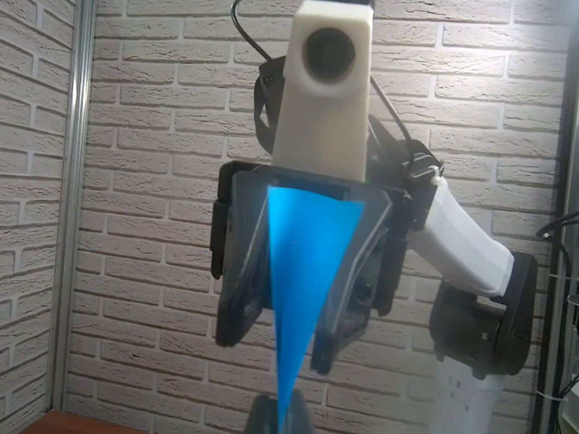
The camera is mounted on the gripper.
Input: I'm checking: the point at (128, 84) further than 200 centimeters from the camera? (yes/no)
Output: no
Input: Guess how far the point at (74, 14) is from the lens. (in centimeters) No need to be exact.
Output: It's 82 centimeters away.
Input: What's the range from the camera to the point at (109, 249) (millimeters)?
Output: 850 millimeters or so.
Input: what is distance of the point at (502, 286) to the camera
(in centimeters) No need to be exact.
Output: It's 42 centimeters away.
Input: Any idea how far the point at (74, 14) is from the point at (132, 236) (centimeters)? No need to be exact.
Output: Roughly 50 centimeters.
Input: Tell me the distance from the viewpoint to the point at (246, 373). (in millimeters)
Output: It's about 802 millimeters away.
